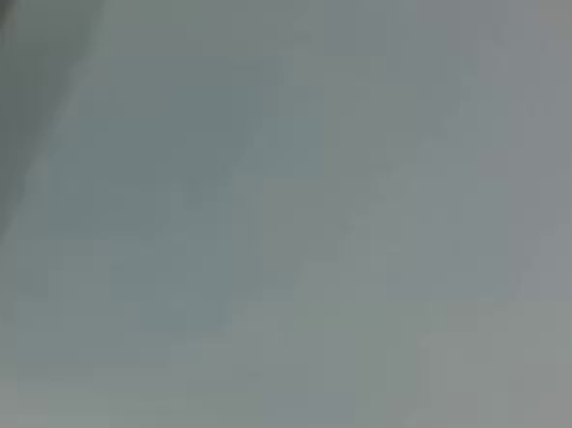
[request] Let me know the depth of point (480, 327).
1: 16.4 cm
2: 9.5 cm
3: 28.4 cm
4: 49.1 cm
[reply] 4
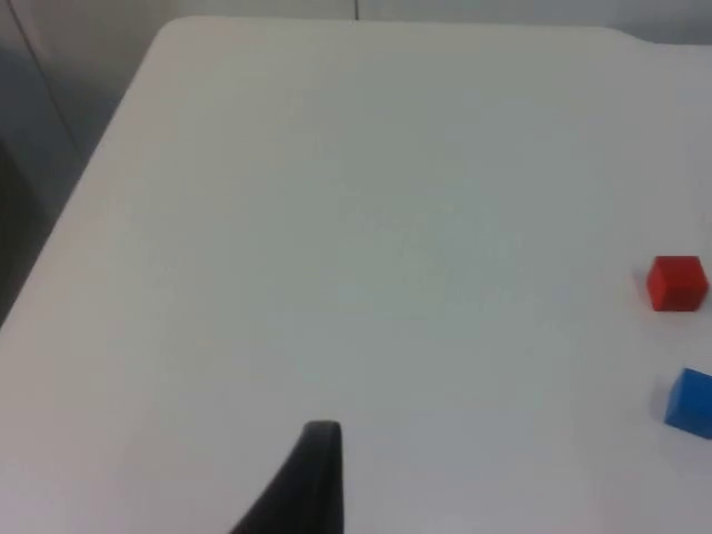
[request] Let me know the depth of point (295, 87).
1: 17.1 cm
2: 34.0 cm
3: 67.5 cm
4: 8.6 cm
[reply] 3
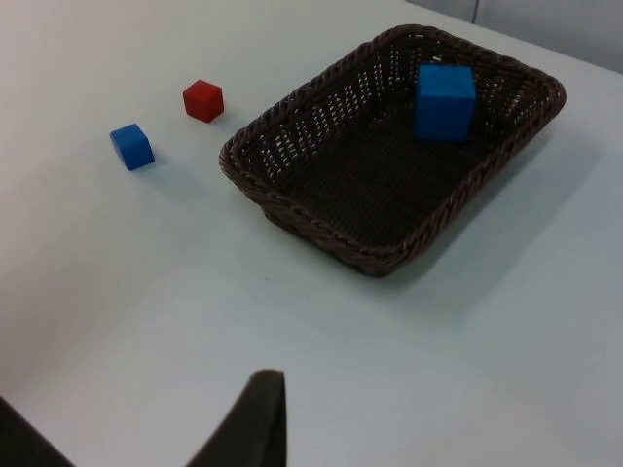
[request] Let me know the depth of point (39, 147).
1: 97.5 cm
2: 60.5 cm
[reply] 2
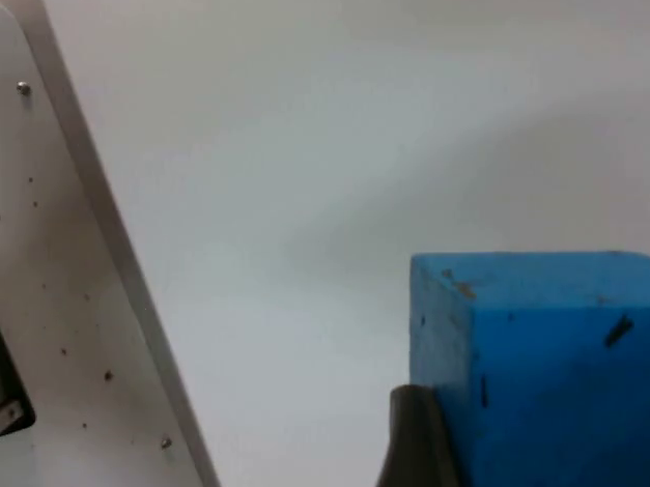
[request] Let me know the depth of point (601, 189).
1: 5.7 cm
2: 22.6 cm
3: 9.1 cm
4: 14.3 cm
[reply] 2
